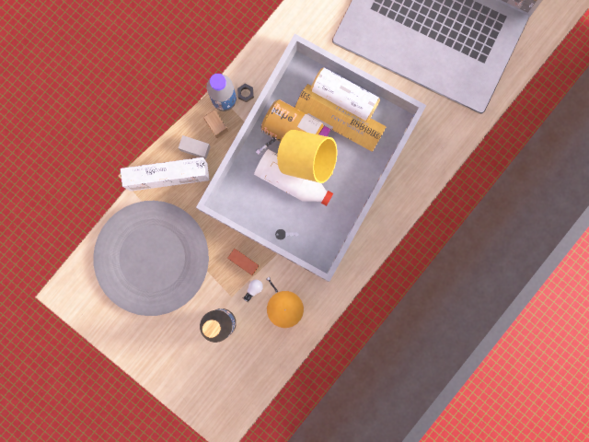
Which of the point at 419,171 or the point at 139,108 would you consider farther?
the point at 139,108

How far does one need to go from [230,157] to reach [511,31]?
2.109 ft

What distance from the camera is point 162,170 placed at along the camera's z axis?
165.0 cm

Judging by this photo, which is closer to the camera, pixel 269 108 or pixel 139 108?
pixel 269 108

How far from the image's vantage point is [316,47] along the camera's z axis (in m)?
1.68

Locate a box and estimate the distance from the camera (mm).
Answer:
(340, 119), 1696 mm

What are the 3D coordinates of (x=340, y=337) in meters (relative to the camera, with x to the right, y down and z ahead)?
(0.137, 0.343, 2.484)

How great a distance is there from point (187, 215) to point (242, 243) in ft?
0.42

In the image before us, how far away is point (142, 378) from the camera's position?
170.7cm

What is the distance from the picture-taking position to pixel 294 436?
240.3 centimetres

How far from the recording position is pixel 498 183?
2439mm

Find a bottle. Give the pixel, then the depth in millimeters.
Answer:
[291, 182], 1678 millimeters

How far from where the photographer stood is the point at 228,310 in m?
1.70

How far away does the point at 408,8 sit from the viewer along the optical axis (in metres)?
1.75

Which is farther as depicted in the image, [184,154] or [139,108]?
[139,108]

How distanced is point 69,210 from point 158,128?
14.19 inches

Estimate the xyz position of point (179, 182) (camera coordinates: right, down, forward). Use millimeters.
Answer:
(-234, -77, 1708)

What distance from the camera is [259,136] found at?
1742mm

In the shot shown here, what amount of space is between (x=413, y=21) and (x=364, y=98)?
223 millimetres
